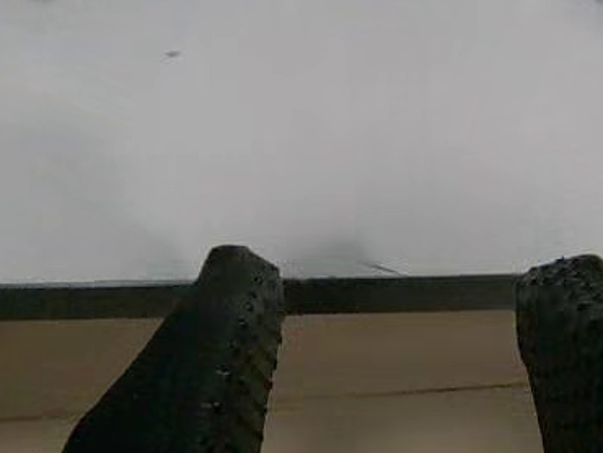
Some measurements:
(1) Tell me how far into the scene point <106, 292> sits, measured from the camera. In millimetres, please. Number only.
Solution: 166
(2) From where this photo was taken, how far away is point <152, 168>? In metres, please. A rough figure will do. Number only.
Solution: 0.19
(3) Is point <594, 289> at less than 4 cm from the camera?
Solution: No
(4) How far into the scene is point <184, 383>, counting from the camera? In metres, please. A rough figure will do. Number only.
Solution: 0.07
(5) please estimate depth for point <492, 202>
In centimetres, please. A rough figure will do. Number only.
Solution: 17
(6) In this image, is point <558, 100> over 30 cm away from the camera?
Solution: No
